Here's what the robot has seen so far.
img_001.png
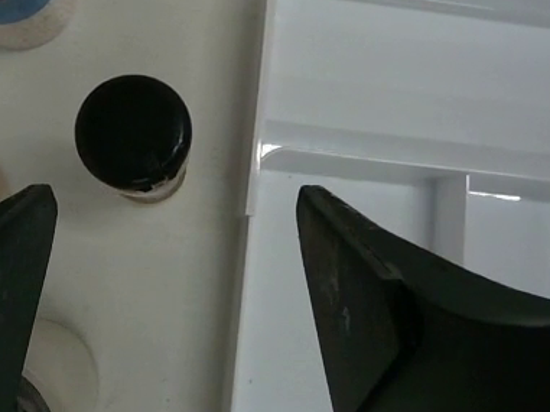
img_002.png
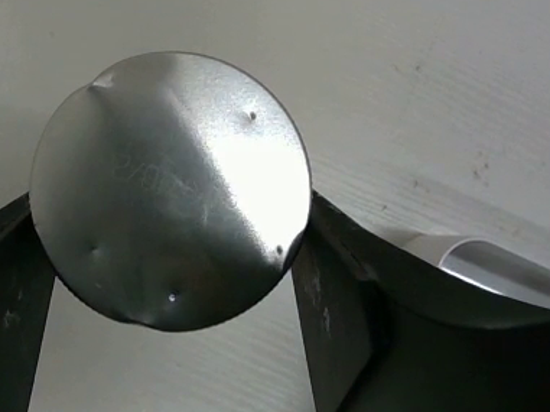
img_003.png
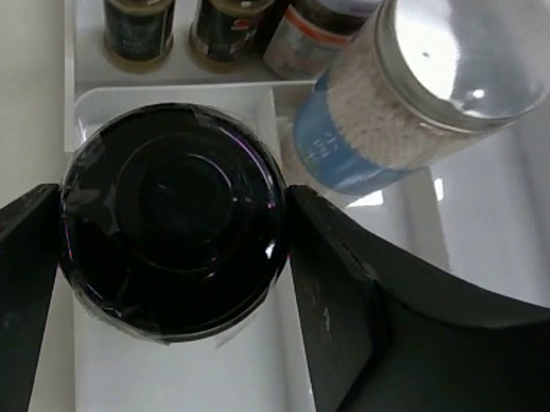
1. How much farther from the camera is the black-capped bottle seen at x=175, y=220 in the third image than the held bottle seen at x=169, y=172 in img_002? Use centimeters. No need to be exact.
2 cm
